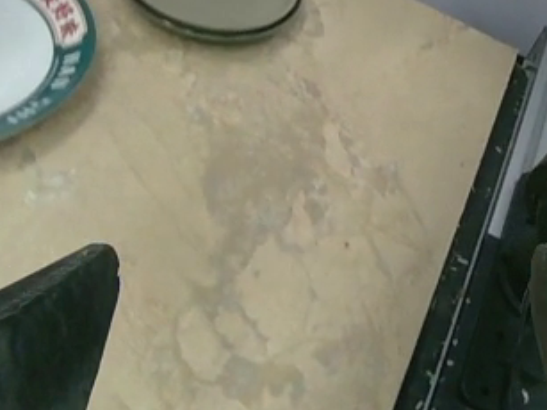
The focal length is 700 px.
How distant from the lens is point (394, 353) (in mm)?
427

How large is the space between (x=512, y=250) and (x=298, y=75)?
21.3 cm

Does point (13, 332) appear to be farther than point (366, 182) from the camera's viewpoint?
No

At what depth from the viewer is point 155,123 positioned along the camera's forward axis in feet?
1.61

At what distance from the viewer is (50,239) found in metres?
0.43

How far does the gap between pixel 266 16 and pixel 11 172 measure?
0.23m

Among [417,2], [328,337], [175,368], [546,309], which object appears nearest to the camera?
[546,309]

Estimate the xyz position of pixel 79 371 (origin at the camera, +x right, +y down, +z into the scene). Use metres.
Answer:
(-0.035, 0.030, 0.135)

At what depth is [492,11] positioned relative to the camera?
2.120ft

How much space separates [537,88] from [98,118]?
37.2 cm

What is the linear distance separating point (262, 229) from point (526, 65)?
0.32 metres

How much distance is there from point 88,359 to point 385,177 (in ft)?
1.27

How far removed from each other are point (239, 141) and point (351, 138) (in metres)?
0.09

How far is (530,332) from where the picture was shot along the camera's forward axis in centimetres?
44.1

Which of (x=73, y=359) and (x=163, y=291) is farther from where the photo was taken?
(x=163, y=291)

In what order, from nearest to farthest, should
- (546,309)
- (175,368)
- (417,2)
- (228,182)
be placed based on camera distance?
(546,309)
(175,368)
(228,182)
(417,2)

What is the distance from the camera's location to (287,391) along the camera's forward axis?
0.40 m

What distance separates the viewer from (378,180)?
0.50 metres

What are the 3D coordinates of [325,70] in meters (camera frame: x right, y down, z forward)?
(0.042, -0.109, 0.555)

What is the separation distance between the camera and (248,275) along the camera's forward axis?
43.7 centimetres

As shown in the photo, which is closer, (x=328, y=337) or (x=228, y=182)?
(x=328, y=337)

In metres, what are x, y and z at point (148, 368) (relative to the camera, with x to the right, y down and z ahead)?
(-0.066, 0.088, 0.395)

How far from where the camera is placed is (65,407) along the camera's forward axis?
0.13m
